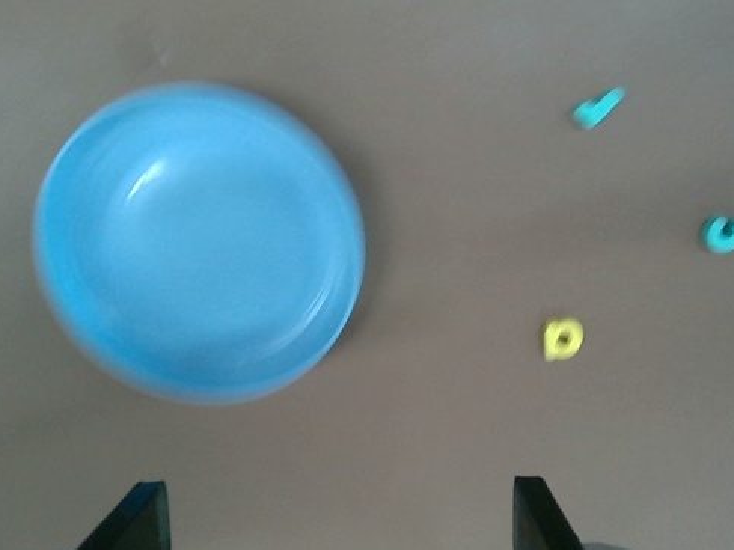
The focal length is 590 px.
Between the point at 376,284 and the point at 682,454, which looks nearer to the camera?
the point at 376,284

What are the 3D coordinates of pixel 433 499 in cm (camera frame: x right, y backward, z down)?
(5.1, -44.7, 17.2)

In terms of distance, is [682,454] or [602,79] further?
[682,454]

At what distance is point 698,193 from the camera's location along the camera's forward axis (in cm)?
37.1

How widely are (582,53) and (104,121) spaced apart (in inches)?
11.19

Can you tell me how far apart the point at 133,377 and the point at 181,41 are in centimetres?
22.7

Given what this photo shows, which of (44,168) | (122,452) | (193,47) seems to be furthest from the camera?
(122,452)

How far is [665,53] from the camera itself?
13.55 inches

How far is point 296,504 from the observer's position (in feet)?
1.472

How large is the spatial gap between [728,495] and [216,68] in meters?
0.485

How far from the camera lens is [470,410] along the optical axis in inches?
16.64

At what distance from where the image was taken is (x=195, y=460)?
0.436 meters

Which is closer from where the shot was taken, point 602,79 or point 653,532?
point 602,79

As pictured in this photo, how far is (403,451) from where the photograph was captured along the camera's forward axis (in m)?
0.433

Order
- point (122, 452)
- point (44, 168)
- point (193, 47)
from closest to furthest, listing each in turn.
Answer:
point (193, 47) → point (44, 168) → point (122, 452)

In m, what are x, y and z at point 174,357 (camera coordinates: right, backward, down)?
(-0.130, -0.397, 0.056)

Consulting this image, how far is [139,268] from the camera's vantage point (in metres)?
0.382

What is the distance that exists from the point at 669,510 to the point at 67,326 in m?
0.471

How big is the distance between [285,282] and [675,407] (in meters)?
0.298

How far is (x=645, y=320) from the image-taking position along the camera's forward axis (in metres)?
0.399

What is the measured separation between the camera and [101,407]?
422 millimetres

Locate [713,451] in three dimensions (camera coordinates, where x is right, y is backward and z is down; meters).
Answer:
(0.263, -0.434, 0.134)

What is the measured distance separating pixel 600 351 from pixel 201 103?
310 millimetres
